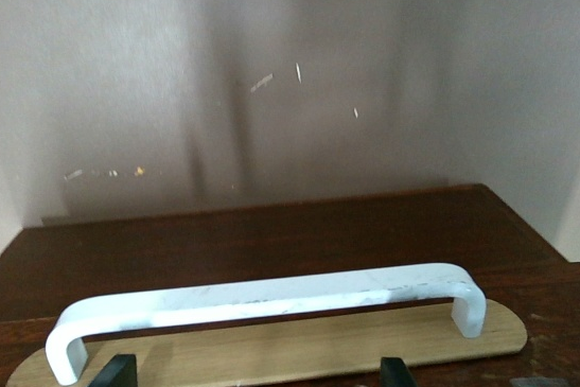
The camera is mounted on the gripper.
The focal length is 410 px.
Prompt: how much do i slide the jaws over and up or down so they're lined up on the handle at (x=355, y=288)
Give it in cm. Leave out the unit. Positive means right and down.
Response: 3.9, -3.1

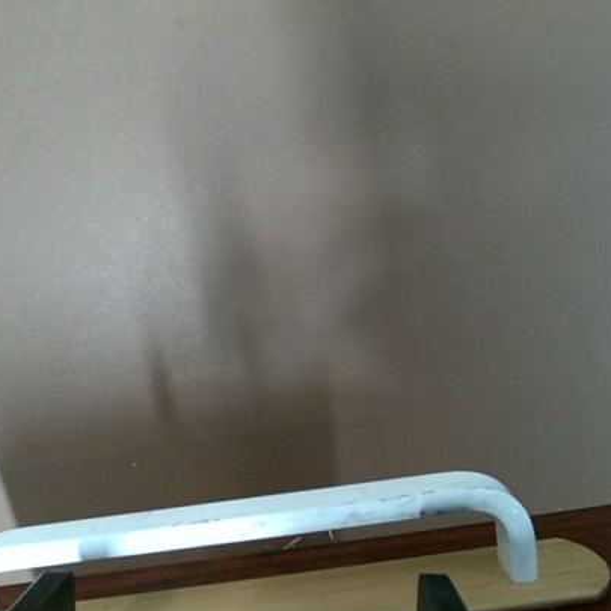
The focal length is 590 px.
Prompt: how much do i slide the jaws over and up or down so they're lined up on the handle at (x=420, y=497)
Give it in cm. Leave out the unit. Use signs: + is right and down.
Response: 4.7, -2.8

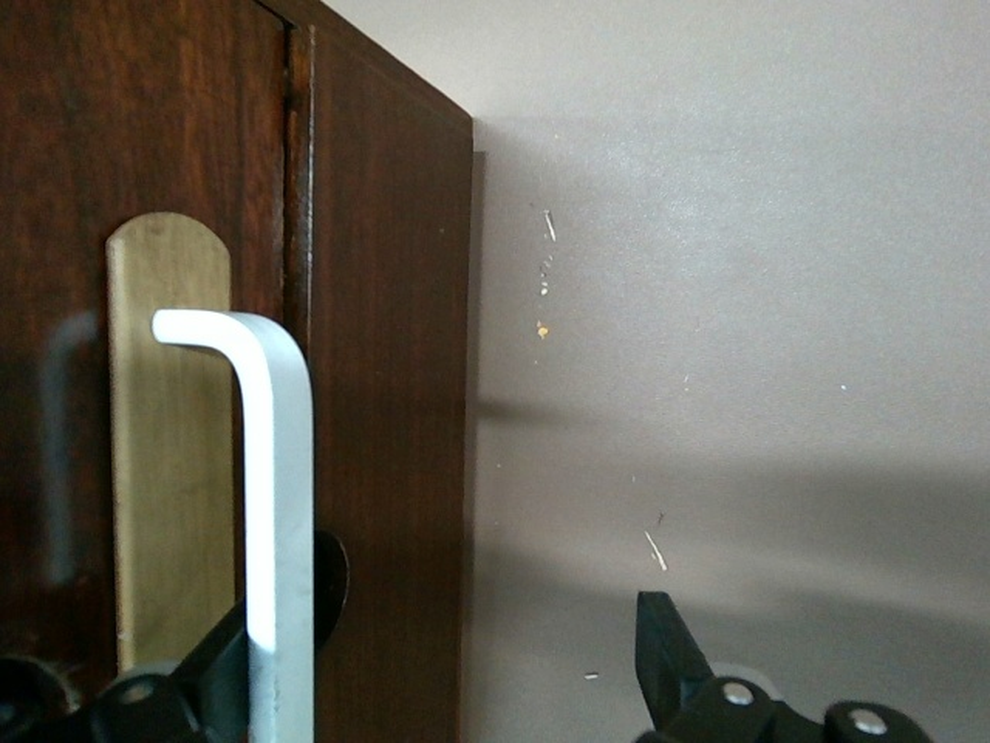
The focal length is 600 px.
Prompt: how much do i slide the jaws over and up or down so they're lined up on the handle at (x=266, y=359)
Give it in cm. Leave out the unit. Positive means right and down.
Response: -3.6, -7.0

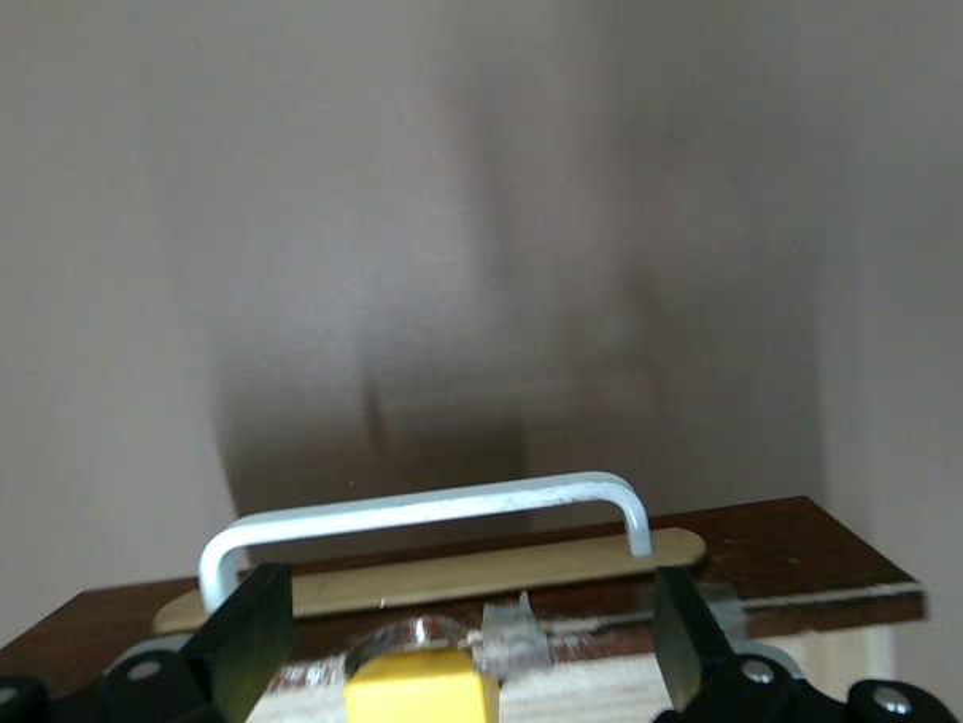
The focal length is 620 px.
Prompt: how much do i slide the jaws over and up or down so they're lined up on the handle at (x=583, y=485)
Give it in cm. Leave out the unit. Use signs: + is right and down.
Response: 3.6, -0.7

